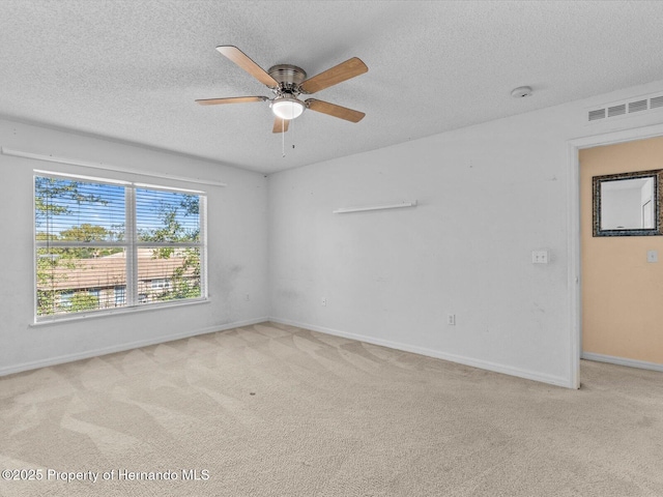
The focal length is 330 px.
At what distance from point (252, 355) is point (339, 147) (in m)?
2.76

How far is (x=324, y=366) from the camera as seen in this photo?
352cm

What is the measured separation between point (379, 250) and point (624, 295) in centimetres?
265

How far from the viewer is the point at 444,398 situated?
273 centimetres

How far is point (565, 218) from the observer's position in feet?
9.78

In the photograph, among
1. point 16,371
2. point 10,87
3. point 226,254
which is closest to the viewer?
point 10,87

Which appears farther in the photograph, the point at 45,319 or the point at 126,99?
the point at 45,319

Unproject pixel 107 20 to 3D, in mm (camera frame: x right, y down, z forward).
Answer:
(-1261, -1285, 1872)

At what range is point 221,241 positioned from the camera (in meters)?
5.10

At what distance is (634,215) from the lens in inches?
137

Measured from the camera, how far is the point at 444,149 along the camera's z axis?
12.2 ft

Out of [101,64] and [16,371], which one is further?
[16,371]

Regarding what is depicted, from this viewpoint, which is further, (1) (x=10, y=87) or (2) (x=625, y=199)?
(2) (x=625, y=199)

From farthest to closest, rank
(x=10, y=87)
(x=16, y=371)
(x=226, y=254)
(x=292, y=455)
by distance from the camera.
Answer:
(x=226, y=254) > (x=16, y=371) > (x=10, y=87) > (x=292, y=455)

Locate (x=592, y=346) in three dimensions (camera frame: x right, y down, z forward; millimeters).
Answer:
(2913, 1095, 3723)

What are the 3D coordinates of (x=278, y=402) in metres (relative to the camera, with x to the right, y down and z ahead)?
(-0.43, 1.25, 2.70)

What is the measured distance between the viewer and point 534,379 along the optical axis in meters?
3.11

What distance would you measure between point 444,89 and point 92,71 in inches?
105

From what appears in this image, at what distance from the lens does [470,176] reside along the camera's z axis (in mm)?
3537

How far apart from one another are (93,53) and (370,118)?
7.39ft

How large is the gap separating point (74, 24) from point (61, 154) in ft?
7.49

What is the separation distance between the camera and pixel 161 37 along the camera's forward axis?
2.03m

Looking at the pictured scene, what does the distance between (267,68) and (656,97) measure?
118 inches
